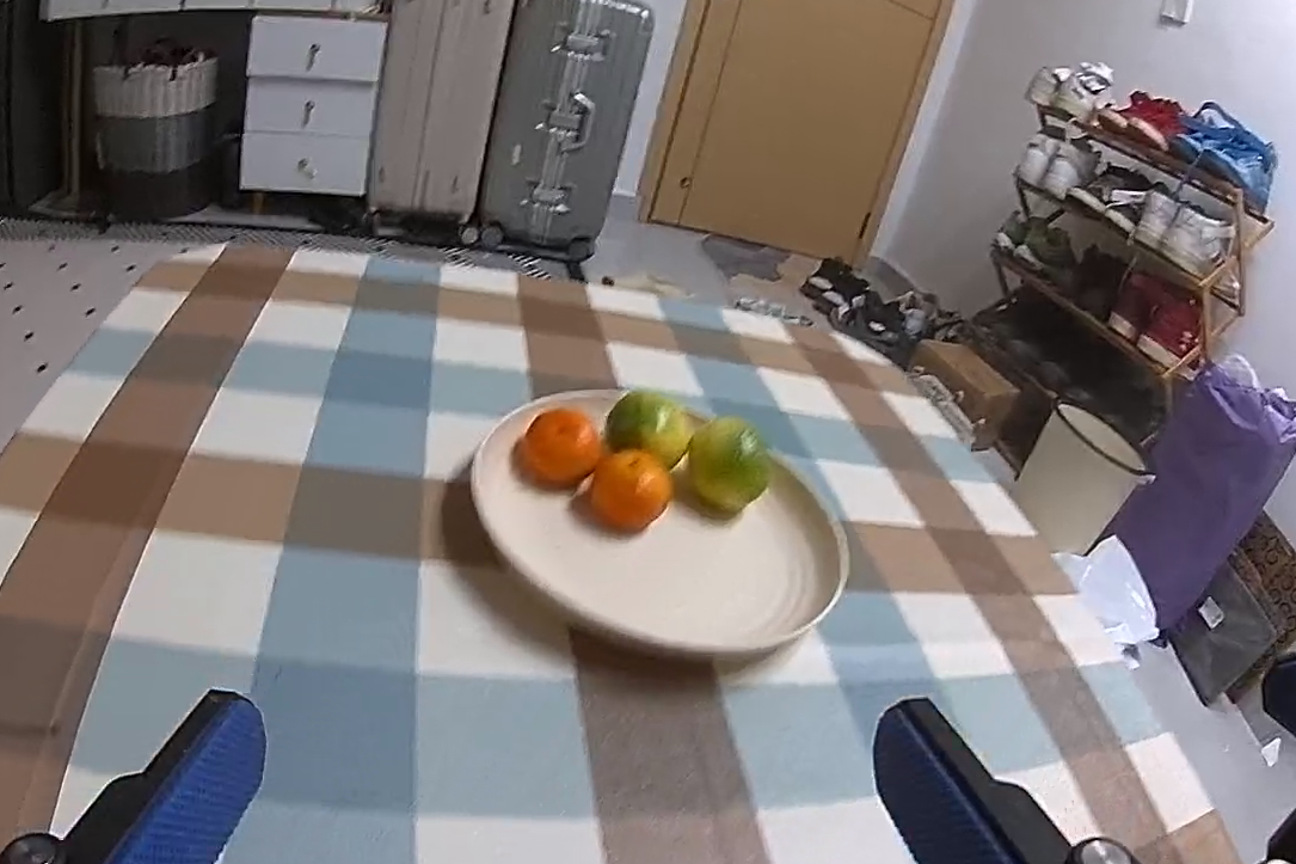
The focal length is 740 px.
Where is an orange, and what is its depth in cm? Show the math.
Position in the image: (632, 489)
Edge pixels: (600, 518), (657, 460)
Size in pixels = sqrt((657 - 600)**2 + (518 - 460)**2) = 81 px
Physical size ~ 4.2 cm
Distance from the camera = focal length * physical size / size in pixels = 740 * 4.2 / 81 = 38.4 cm
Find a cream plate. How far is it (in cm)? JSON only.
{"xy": [705, 586], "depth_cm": 36.9}
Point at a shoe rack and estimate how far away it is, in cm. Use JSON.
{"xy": [1082, 214], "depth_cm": 134.8}
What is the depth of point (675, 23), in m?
2.048
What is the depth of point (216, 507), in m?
0.339
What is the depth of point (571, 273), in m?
1.910
